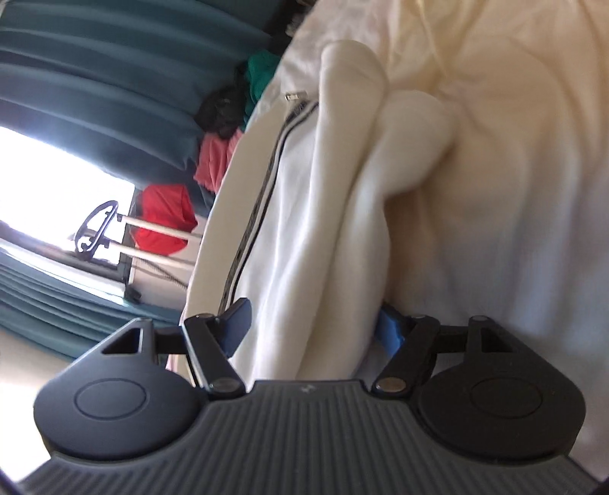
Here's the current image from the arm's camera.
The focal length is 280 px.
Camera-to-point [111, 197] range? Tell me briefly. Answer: 1343mm from the camera.
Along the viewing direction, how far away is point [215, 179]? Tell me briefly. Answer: Somewhere near 1144mm.
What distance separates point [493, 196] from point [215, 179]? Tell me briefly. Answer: Around 1167mm.
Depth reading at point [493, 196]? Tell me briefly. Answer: 110mm, roughly.
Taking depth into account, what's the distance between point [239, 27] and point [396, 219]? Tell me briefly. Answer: I get 1494mm.
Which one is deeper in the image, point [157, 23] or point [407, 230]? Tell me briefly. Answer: Farther: point [157, 23]
